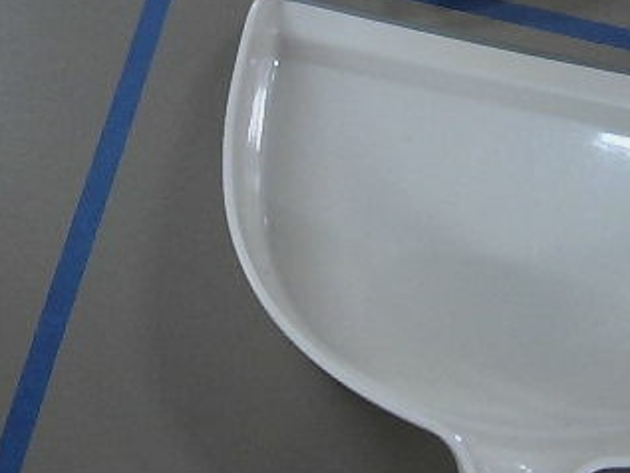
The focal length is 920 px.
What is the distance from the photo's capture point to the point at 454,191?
14.15 inches

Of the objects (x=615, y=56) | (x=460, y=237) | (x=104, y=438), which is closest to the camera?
(x=104, y=438)

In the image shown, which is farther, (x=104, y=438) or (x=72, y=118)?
(x=72, y=118)

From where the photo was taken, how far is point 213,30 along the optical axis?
37.5 cm

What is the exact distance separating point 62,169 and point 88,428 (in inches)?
3.83

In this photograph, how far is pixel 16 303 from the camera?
342 mm

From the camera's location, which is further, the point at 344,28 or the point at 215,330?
the point at 344,28

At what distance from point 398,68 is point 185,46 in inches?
3.42

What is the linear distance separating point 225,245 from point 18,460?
0.337 ft

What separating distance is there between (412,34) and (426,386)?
14.1cm

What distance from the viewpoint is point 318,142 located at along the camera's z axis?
14.29 inches

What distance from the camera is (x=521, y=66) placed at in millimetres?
371

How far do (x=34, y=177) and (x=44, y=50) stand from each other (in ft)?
0.177

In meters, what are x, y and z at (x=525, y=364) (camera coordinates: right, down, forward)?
(0.078, 0.047, 0.342)

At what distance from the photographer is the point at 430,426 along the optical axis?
298mm

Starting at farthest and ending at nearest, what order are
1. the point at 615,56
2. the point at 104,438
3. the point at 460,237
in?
the point at 615,56 > the point at 460,237 > the point at 104,438

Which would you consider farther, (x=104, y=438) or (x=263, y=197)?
(x=263, y=197)

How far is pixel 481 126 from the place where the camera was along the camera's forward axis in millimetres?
367

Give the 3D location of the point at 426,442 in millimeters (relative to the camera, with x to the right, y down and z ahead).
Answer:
(40, 73, 335)

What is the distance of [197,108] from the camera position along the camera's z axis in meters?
0.366

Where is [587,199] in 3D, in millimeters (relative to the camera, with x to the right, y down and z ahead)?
(107, -14, 361)

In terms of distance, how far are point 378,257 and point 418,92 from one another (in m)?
0.071

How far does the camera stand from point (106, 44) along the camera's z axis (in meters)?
0.372
